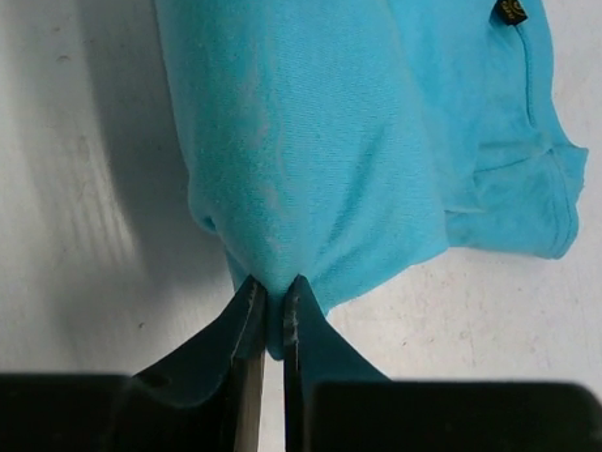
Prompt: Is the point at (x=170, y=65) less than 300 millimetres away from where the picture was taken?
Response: Yes

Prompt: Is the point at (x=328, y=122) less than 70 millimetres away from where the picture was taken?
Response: No

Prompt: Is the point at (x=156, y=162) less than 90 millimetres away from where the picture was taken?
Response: No

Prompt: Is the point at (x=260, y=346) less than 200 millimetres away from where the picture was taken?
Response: Yes

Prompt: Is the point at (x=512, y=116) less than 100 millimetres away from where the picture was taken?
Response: No

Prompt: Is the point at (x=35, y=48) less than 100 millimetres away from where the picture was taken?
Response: No

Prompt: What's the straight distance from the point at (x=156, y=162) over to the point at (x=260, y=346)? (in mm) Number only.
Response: 112

